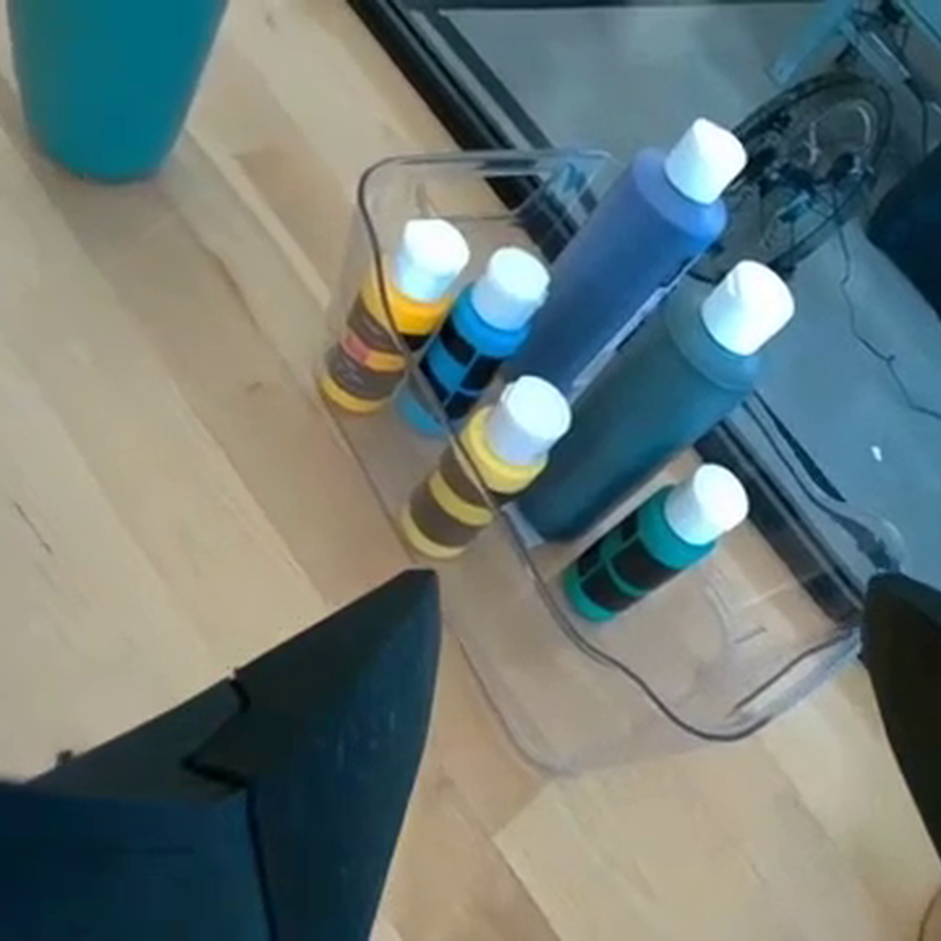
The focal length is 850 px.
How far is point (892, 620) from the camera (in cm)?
9.8
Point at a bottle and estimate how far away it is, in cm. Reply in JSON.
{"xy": [670, 388], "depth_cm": 32.4}
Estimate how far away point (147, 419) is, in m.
0.341
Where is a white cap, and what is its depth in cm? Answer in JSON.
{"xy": [704, 165], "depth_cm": 34.5}
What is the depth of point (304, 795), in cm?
6.6
